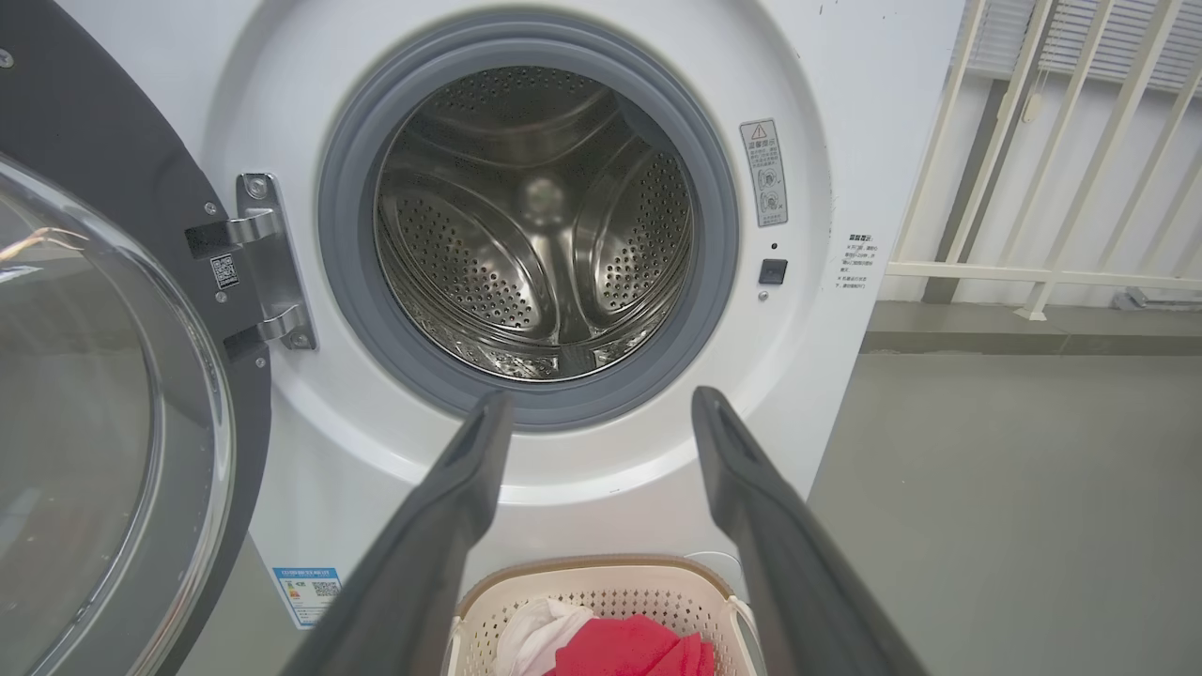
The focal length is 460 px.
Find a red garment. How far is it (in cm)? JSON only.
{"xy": [632, 646], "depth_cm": 44.2}
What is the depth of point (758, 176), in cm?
36.3
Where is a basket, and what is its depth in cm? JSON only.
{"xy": [661, 588], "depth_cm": 52.4}
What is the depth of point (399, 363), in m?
0.404
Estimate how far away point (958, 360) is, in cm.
135.4
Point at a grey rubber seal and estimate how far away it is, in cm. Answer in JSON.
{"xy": [490, 40], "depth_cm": 30.2}
